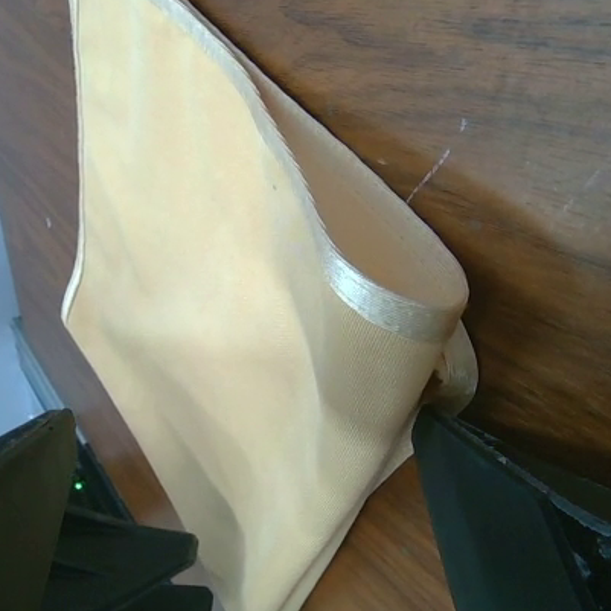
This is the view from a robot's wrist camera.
Do I correct left or right to get aligned with the napkin at (209,310)?
Left.

After a 20 cm push forward along its pointing axis, is the end effector still shy of the napkin at (209,310)?
No.

